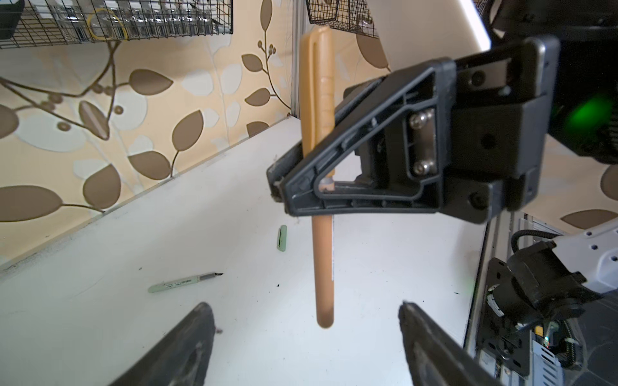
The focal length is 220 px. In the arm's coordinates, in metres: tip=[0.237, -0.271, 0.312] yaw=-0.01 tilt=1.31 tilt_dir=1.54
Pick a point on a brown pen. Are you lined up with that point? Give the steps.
Brown pen: at (322, 267)
Where the gripper would land if lowered vertically: below the image
Gap right in the image ≈ 0.007 m
Gap up in the image ≈ 0.020 m
Image right, in the arm's axes = (cos(yaw), sin(yaw)) = (cos(-0.01), sin(-0.01)) = (1.000, -0.010)
Image up, in the arm's axes = (-sin(yaw), cos(yaw)) = (0.010, 1.000)
Move = gap right × image right + gap up × image up = 0.007 × (1.000, -0.010) + 0.020 × (0.010, 1.000) = (0.007, 0.020) m
Goal = tip + move = (0.237, -0.271) + (0.007, 0.020) = (0.244, -0.251) m
Length of the move = √(0.007² + 0.020²) = 0.021 m
Lined up (within 0.02 m)? 0.021 ≥ 0.02, so no
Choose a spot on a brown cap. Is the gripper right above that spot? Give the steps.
Brown cap: at (316, 83)
Where the gripper would land if lowered vertically: below the image
Gap right in the image ≈ -0.003 m
Gap up in the image ≈ 0.054 m
Image right, in the arm's axes = (cos(yaw), sin(yaw)) = (cos(-0.01), sin(-0.01)) = (1.000, -0.010)
Image up, in the arm's axes = (-sin(yaw), cos(yaw)) = (0.010, 1.000)
Move = gap right × image right + gap up × image up = -0.003 × (1.000, -0.010) + 0.054 × (0.010, 1.000) = (-0.002, 0.054) m
Goal = tip + move = (0.237, -0.271) + (-0.002, 0.054) = (0.235, -0.217) m
Length of the move = √((-0.002)² + 0.054²) = 0.054 m
Lined up (within 0.02 m)? 0.054 ≥ 0.02, so no
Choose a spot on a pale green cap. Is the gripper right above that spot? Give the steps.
Pale green cap: at (282, 238)
Where the gripper would land if lowered vertically: below the image
Gap right in the image ≈ -0.034 m
Gap up in the image ≈ 0.247 m
Image right, in the arm's axes = (cos(yaw), sin(yaw)) = (cos(-0.01), sin(-0.01)) = (1.000, -0.010)
Image up, in the arm's axes = (-sin(yaw), cos(yaw)) = (0.010, 1.000)
Move = gap right × image right + gap up × image up = -0.034 × (1.000, -0.010) + 0.247 × (0.010, 1.000) = (-0.032, 0.247) m
Goal = tip + move = (0.237, -0.271) + (-0.032, 0.247) = (0.205, -0.024) m
Length of the move = √((-0.032)² + 0.247²) = 0.249 m
Lined up (within 0.02 m)? 0.249 ≥ 0.02, so no
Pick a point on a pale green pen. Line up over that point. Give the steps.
Pale green pen: at (184, 282)
Where the gripper would land if lowered vertically: below the image
Gap right in the image ≈ -0.204 m
Gap up in the image ≈ 0.153 m
Image right, in the arm's axes = (cos(yaw), sin(yaw)) = (cos(-0.01), sin(-0.01)) = (1.000, -0.010)
Image up, in the arm's axes = (-sin(yaw), cos(yaw)) = (0.010, 1.000)
Move = gap right × image right + gap up × image up = -0.204 × (1.000, -0.010) + 0.153 × (0.010, 1.000) = (-0.202, 0.155) m
Goal = tip + move = (0.237, -0.271) + (-0.202, 0.155) = (0.035, -0.116) m
Length of the move = √((-0.202)² + 0.155²) = 0.255 m
Already lined up (within 0.02 m)? 0.255 ≥ 0.02, so no
